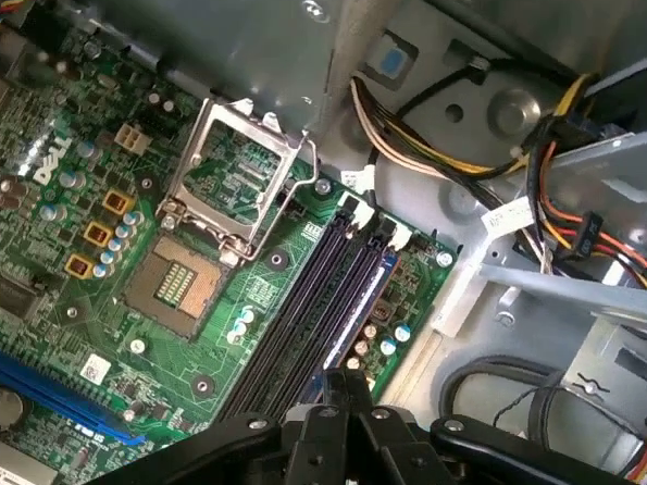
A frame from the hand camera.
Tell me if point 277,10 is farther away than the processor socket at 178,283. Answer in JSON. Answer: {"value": false}
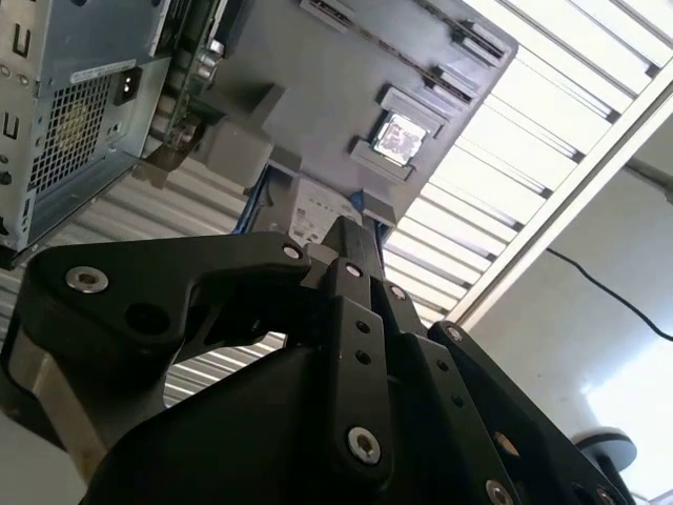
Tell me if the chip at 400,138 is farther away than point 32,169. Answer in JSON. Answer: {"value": true}
